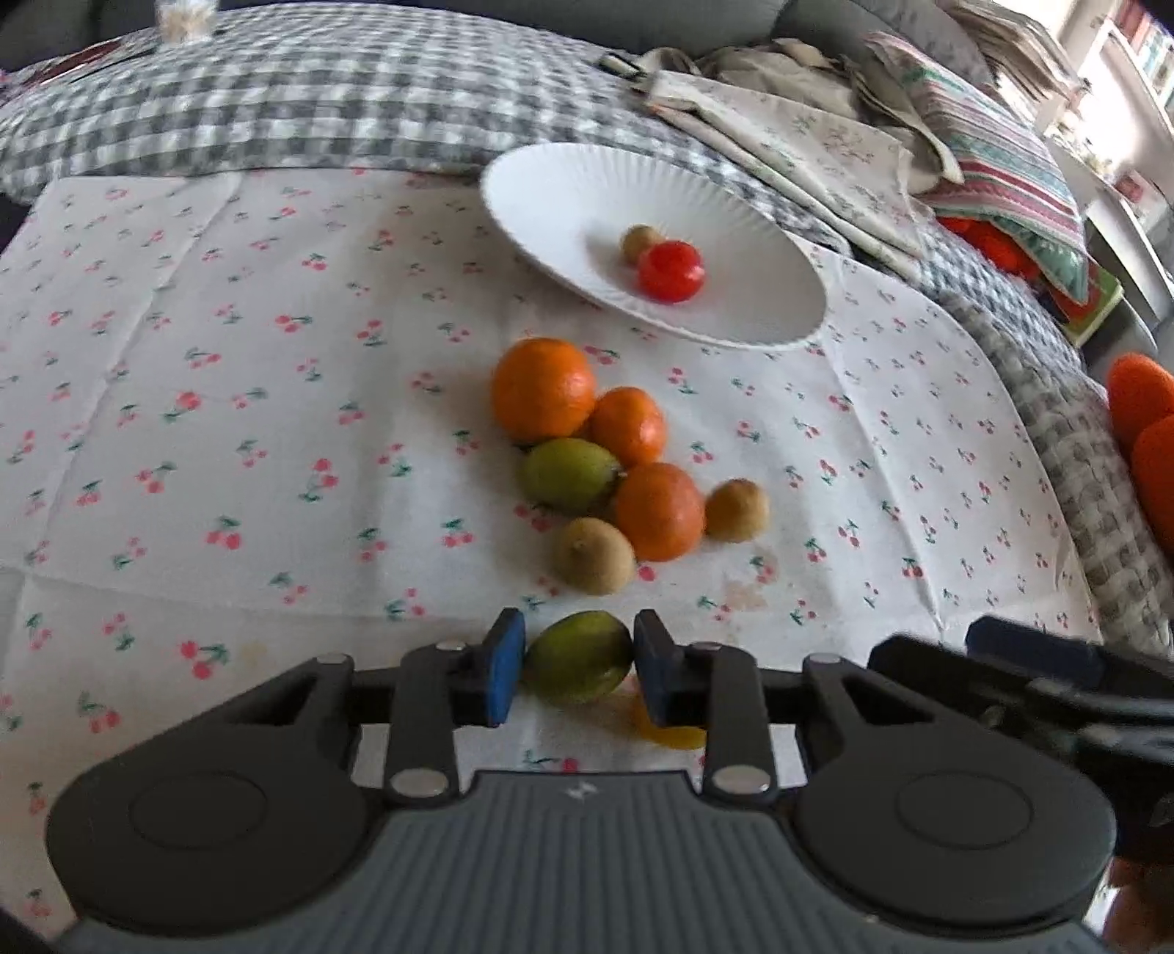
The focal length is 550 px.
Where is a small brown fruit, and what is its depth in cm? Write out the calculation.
Location: (739, 505)
Edges: (737, 478), (737, 541)
Apparent size = 541 − 478 = 63 px
Real size ≈ 2.6 cm
Depth = focal length × real size ÷ apparent size = 550 × 2.6 ÷ 63 = 22.7 cm
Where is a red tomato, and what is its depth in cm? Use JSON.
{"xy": [670, 273], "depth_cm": 28.4}
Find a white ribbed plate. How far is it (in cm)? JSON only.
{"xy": [564, 200], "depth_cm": 30.9}
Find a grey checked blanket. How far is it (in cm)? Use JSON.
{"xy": [307, 84], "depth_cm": 27.2}
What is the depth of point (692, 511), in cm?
19.5
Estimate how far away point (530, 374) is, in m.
0.200
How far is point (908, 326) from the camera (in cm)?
38.4
